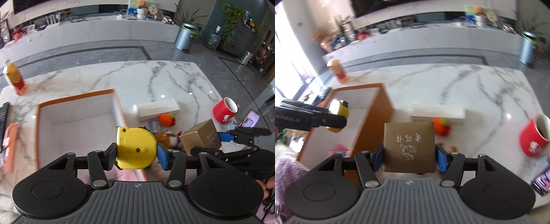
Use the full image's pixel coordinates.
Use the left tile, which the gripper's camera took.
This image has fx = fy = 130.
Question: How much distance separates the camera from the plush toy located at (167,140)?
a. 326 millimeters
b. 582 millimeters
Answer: a

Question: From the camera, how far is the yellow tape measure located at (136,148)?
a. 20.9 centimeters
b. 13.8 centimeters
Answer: b

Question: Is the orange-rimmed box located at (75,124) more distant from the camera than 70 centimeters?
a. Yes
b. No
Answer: b

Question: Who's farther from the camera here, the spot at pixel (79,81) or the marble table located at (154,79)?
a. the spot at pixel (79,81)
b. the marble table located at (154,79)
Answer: b

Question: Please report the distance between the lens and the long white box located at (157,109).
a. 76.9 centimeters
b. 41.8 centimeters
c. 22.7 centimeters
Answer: b

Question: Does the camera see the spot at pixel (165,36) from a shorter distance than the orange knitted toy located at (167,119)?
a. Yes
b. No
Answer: b

